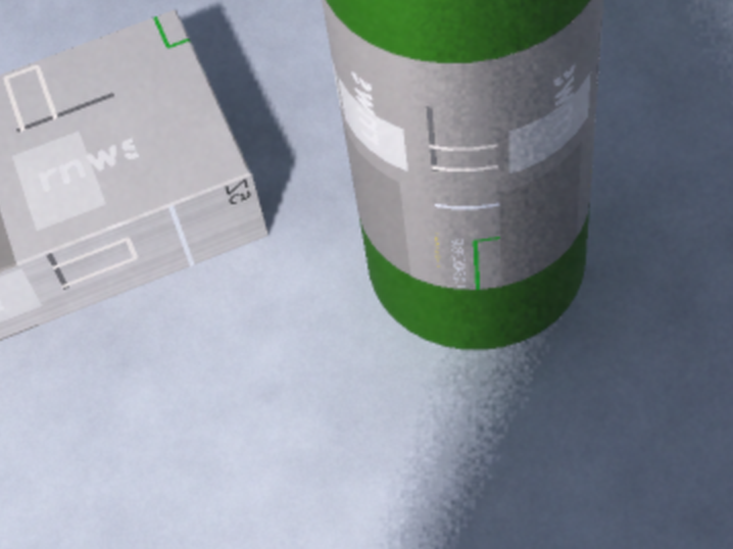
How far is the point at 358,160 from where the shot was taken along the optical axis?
1.377 ft

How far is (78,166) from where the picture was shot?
486 millimetres

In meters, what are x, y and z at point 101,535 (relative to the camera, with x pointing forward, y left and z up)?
(0.457, 0.085, -0.084)

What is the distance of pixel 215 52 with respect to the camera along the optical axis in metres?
0.560

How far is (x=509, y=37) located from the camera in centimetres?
34.7

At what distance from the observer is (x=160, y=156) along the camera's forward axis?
0.485 meters

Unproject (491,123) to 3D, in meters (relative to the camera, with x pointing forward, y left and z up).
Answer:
(0.374, -0.033, 0.040)

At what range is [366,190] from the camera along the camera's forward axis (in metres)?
0.430

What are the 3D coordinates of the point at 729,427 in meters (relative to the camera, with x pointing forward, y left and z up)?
(0.458, -0.115, -0.048)

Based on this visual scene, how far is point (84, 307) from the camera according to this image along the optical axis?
501 mm

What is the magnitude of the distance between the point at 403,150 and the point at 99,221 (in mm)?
131

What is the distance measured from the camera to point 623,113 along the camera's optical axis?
1.725 feet

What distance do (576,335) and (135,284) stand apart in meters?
0.155

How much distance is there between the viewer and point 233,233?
50.1cm
